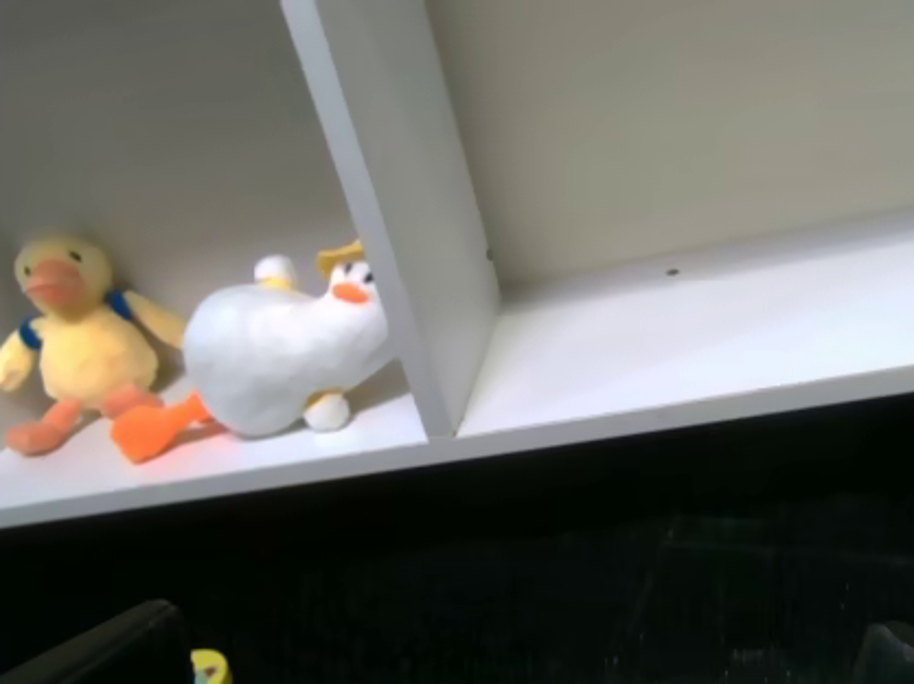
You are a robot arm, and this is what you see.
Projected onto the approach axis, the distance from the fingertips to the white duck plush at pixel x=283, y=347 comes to 24 centimetres.
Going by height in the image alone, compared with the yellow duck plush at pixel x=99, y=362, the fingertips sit lower.
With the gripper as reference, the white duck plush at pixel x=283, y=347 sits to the left.
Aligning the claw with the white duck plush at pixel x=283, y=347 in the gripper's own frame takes 12 centimetres left and 7 centimetres down.
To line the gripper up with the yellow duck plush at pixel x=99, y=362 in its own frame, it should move 27 centimetres left and 11 centimetres down.
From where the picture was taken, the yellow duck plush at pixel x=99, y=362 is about 43 centimetres away.
